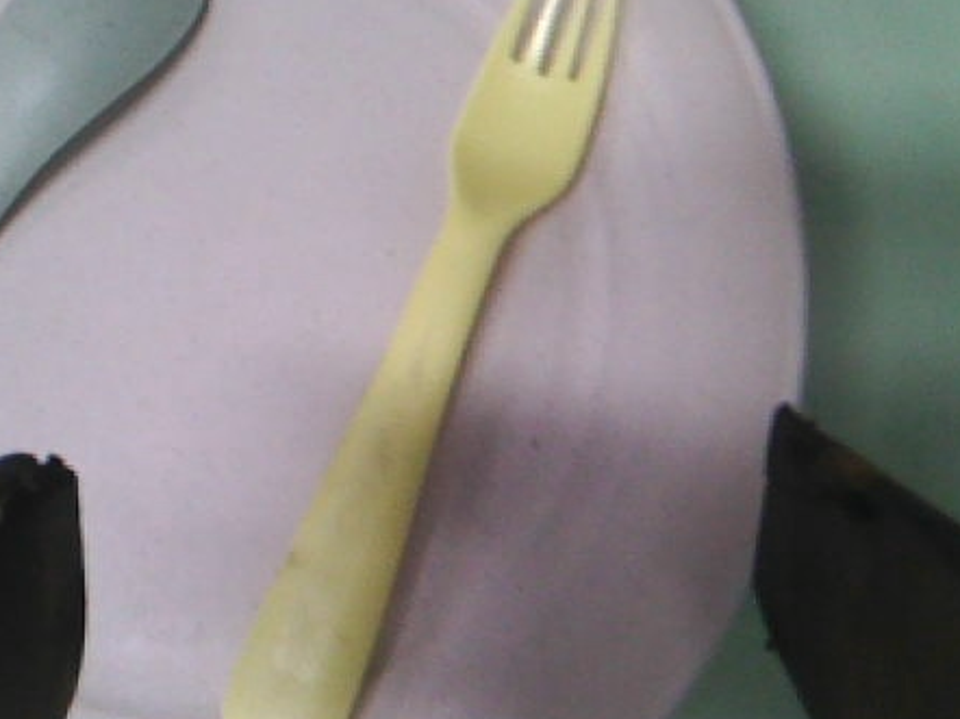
Question: If a laser pointer held at the fork at <524, 127> put its dot on the spoon at <116, 5>, in which direction across the image was it shining, left or right?
Answer: Left.

Question: Reading the photo as a north-up map, which of the fork at <524, 127> or the spoon at <116, 5> would you reach first when walking in from its southern edge?
Answer: The fork.

Question: Suppose the image were accidentally flipped horizontally. Would the fork at <524, 127> then show up to the right or left of the spoon at <116, 5>?
Answer: Left.

Question: In pixel coordinates with the origin at the top-left and y increasing downward, which has the smaller y value: the fork at <524, 127> or the spoon at <116, 5>?
Answer: The spoon.

